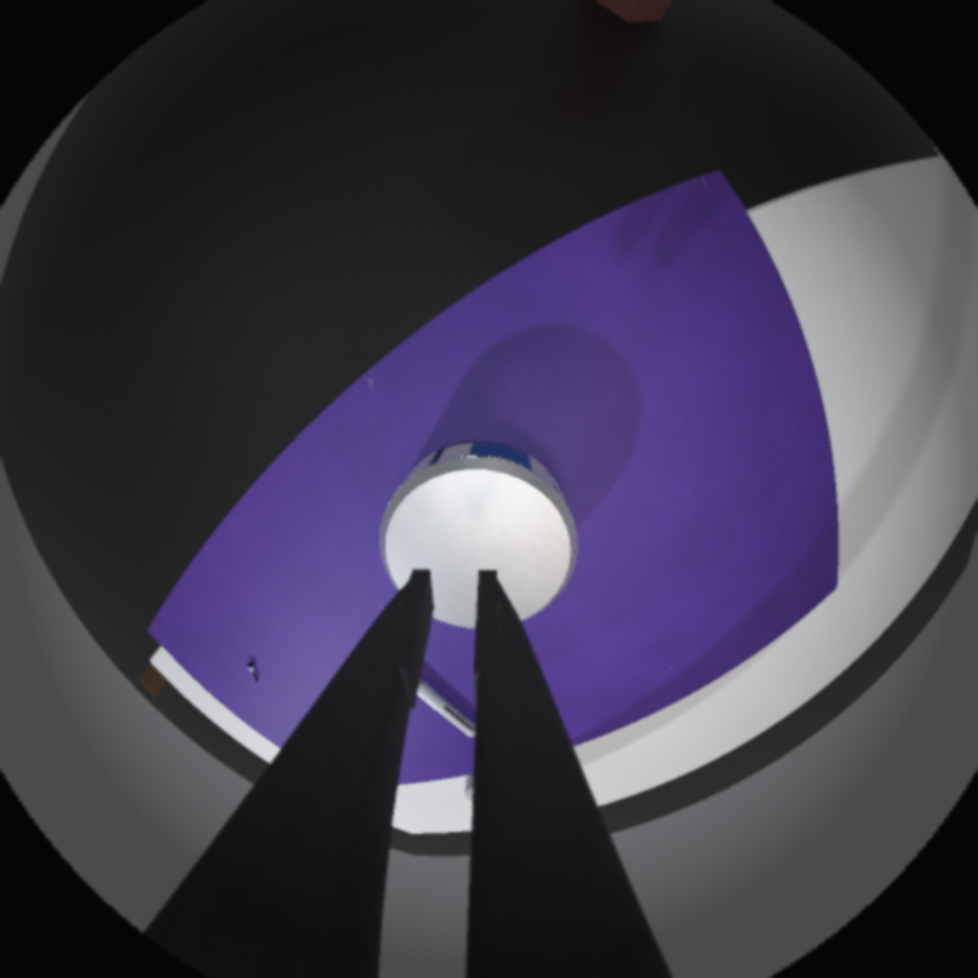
> I need to center on the pen. Shift left or right?
Looks like left.
> What's the planar correction from the current tool axis to the can?
0.7cm to the right and 0.2cm up should do it.
> Determine the lateral and vertical displacement of the end effector required to align it with pixel <268, 654> in the tool frame.
Needs 17.0cm to the left and 14.0cm down to point at pixel <268, 654>.
> Determine how far the end effector tips are from pixel <458, 786>.
37.5cm.
> In this picture, how far from the camera is the pen?
Around 22.1cm.
> Compared with the jaws, is pixel <640, 544> on the left or the right?
Confirmed: right.
> Looking through the gripper camera, what's the vertical distance between the gripper's aim line and the pen?
16.3cm down.
